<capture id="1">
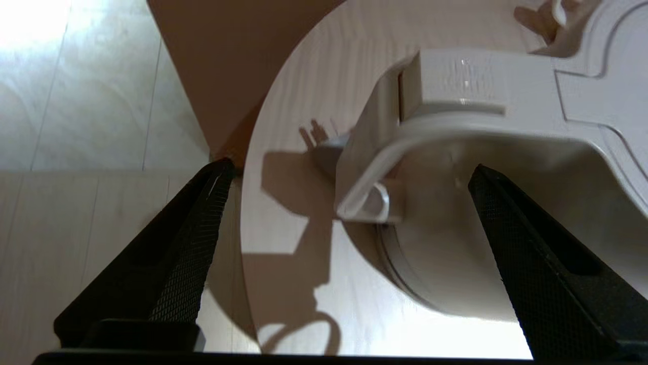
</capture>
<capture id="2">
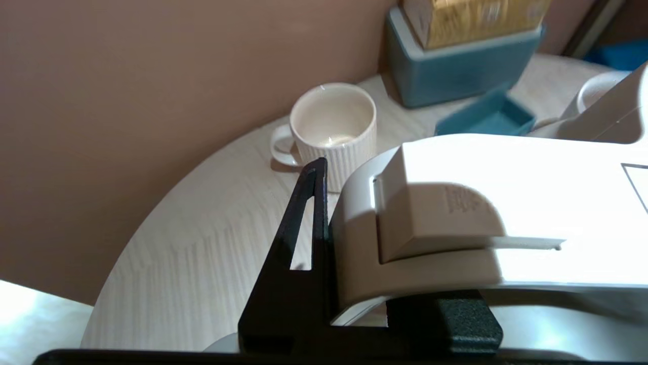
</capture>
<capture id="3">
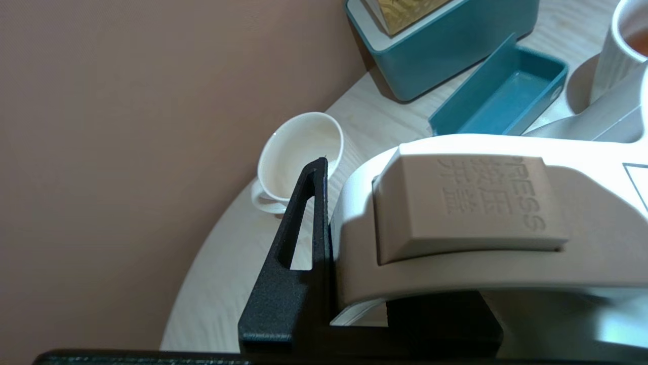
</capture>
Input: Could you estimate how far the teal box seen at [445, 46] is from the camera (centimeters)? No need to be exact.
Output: 33
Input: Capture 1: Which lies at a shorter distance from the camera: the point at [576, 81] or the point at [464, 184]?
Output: point at [576, 81]
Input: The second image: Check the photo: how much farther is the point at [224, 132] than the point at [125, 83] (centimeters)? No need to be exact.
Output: 11
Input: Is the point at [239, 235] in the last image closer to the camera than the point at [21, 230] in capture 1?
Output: Yes.
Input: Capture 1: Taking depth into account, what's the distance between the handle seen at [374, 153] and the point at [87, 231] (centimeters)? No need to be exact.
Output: 118
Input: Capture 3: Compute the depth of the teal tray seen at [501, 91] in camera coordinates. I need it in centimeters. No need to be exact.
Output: 34
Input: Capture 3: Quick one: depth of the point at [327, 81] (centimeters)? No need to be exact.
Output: 44
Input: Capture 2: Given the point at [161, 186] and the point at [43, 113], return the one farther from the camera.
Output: point at [161, 186]
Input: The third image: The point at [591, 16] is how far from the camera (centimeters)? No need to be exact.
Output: 33
